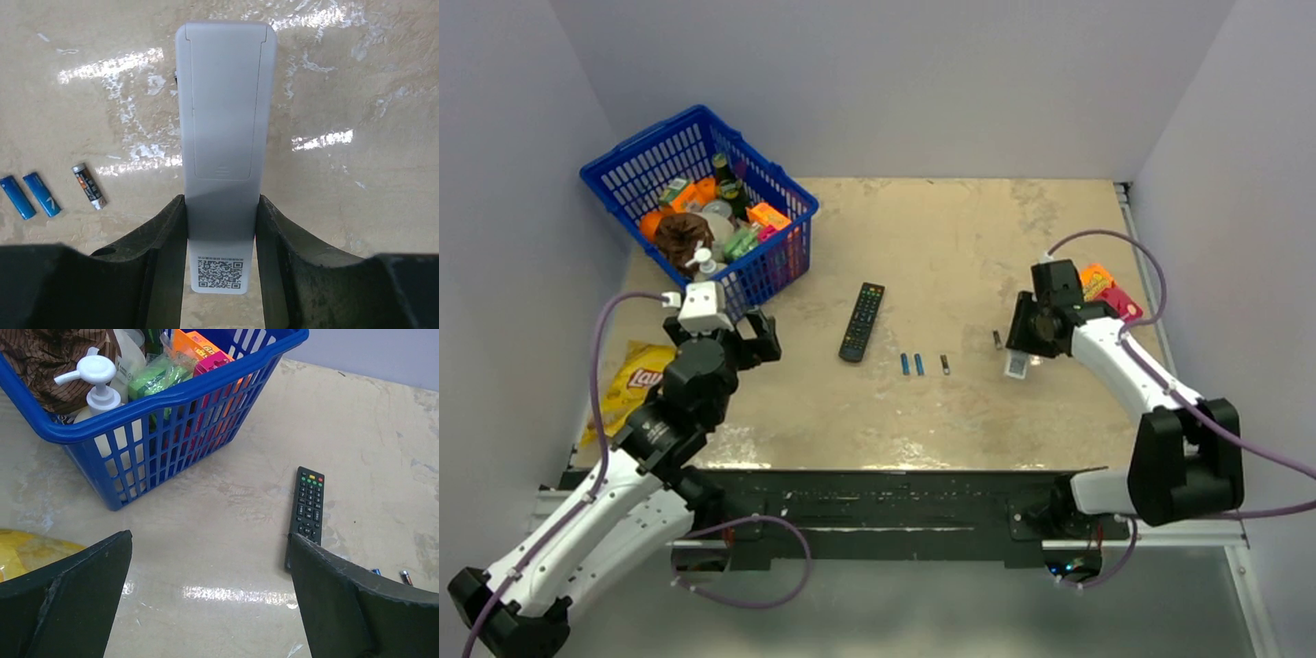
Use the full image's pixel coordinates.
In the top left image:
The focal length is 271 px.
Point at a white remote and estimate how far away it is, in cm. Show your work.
Location: (222, 117)
Edges: (182, 157), (264, 158)
Span in pixels = √((264 - 182)² + (158 - 157)²) = 82 px
True span ≈ 3.5 cm
Distance = focal length · true span / span in pixels = 271 · 3.5 / 82 = 11.6 cm
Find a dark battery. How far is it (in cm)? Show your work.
Location: (88, 185)
Edges: (77, 165), (102, 208)
Span in pixels = √((102 - 77)² + (208 - 165)²) = 50 px
True span ≈ 4.2 cm
Distance = focal length · true span / span in pixels = 271 · 4.2 / 50 = 22.8 cm
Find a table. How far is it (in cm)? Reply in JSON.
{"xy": [357, 82], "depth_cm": 17.8}
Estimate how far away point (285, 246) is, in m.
0.079
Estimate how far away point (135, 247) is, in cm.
7.7
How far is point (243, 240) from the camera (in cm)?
14.0
